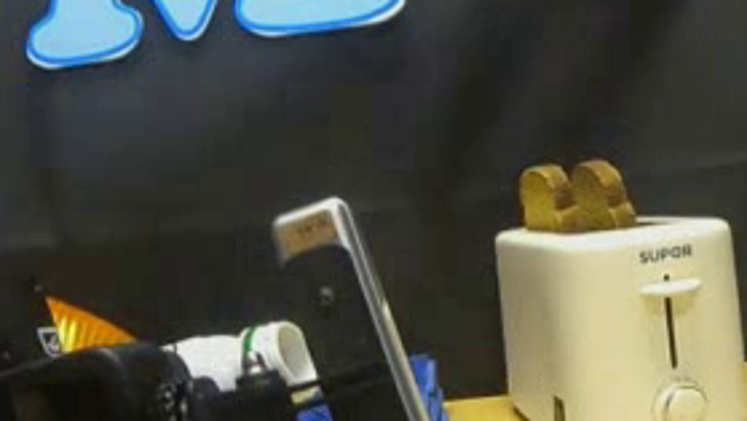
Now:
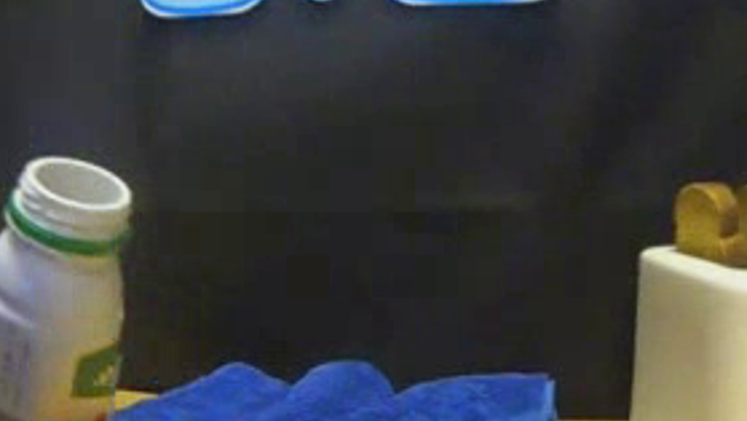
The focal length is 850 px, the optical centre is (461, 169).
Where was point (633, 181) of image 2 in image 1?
[489, 175]
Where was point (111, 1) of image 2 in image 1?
[0, 58]
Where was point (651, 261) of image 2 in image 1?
[505, 242]
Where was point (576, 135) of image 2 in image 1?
[429, 138]
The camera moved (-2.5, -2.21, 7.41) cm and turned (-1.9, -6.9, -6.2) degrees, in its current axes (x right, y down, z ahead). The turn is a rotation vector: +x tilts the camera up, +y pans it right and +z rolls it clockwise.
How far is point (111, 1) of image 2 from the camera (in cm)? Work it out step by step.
Match in image 1: (0, 58)
Lens distortion: too large to triangulate
Estimated depth: about 67.7 cm
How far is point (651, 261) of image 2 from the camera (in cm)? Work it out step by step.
Match in image 1: (505, 242)
Lens distortion: too large to triangulate
Estimated depth: about 58.0 cm
